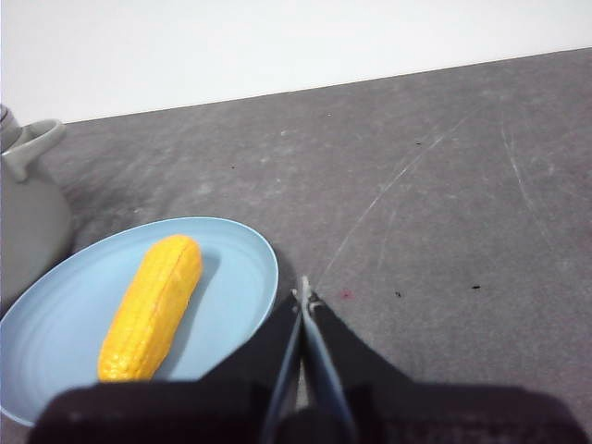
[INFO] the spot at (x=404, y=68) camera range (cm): 71.8
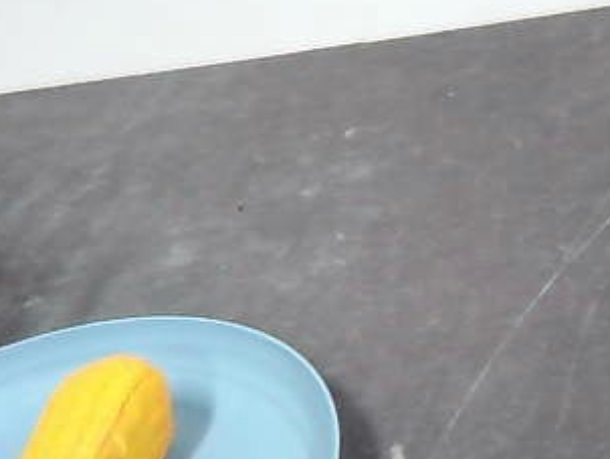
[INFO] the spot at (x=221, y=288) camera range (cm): 44.8
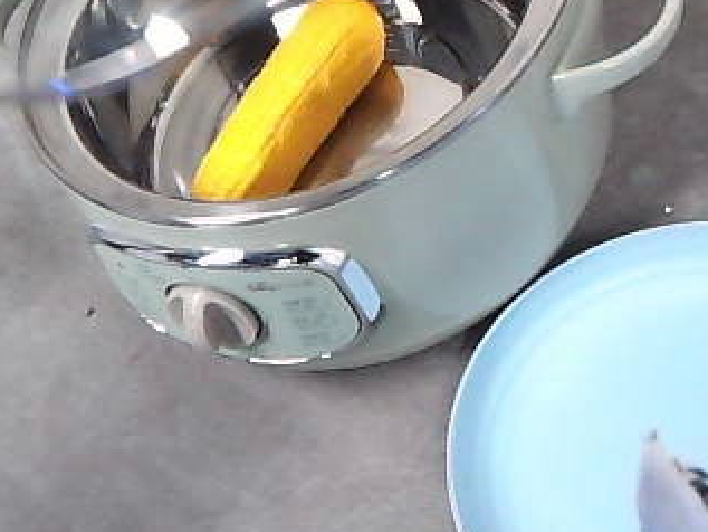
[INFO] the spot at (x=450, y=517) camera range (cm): 41.4
